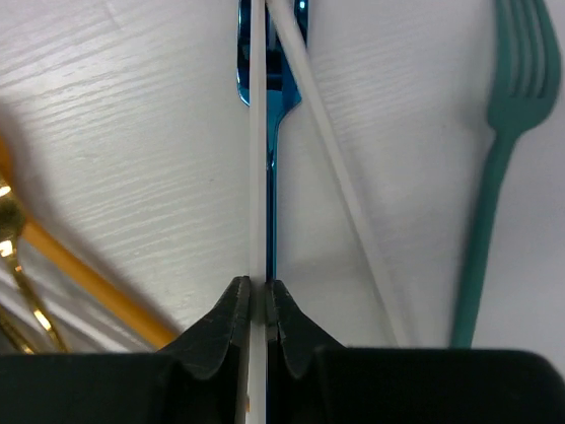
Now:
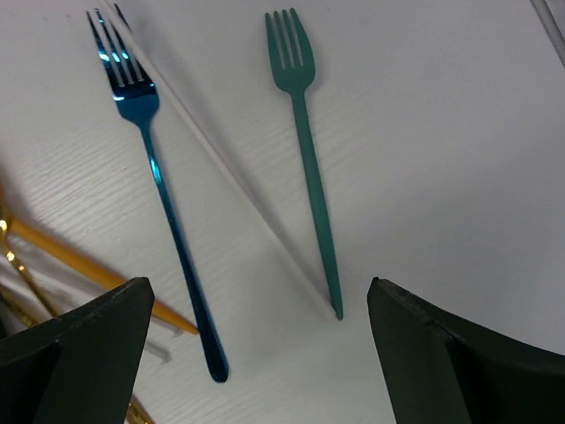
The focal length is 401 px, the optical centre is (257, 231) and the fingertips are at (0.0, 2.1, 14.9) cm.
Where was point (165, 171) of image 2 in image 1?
[283, 187]
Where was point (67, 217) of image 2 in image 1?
[108, 227]
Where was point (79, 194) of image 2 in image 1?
[134, 198]
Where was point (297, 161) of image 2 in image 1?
[458, 224]
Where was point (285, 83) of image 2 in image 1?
[499, 116]
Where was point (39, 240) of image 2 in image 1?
[60, 257]
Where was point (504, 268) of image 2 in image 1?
out of view
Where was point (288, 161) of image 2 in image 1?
[445, 221]
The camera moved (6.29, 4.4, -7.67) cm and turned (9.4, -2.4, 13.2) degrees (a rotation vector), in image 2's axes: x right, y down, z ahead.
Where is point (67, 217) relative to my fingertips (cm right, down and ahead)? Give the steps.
Match in image 1: (108, 227)
Lens distortion: small
Corrected for the turn = (108, 227) rotated by (-9.4, 2.4, -13.2) degrees = (135, 325)
Shift in y = 325 - 217 = 108 px
Pixels from centre = 325 - 231 = 94 px
Depth = (focal length * move down - pixels from centre * move ahead) / shift = (401 * 4.4 - 94 * (-7.67)) / 108 = (1764.4 - (-720.98)) / 108 = 2485.38 / 108 = 23.0 cm
Right of the camera = (x - centre x) * depth / focal length = (67 - 257) * 23.0 / 401 = -10.9 cm
Down from the camera = (y - centre y) * depth / focal length = (217 - 231) * 23.0 / 401 = -0.8 cm
Offset = (right, down, depth) - fingertips = (-10.9, -0.8, 23.0) - (0.0, 2.1, 14.9) = (-10.9, -2.9, 8.1) cm
Between the fingers? no
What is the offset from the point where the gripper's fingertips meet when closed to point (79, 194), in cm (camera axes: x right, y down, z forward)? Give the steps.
Match in image 1: (134, 198)
Lens distortion: small
Corrected for the turn = (134, 198) rotated by (-9.4, 2.4, -13.2) degrees = (155, 290)
Shift in y = 290 - 194 = 96 px
Pixels from centre = 290 - 231 = 59 px
Depth = (focal length * move down - pixels from centre * move ahead) / shift = (401 * 4.4 - 59 * (-7.67)) / 96 = (1764.4 - (-452.53)) / 96 = 2216.93 / 96 = 23.1 cm
Right of the camera = (x - centre x) * depth / focal length = (79 - 257) * 23.1 / 401 = -10.3 cm
Down from the camera = (y - centre y) * depth / focal length = (194 - 231) * 23.1 / 401 = -2.1 cm
Offset = (right, down, depth) - fingertips = (-10.3, -2.1, 23.1) - (0.0, 2.1, 14.9) = (-10.3, -4.2, 8.2) cm
Between the fingers? no
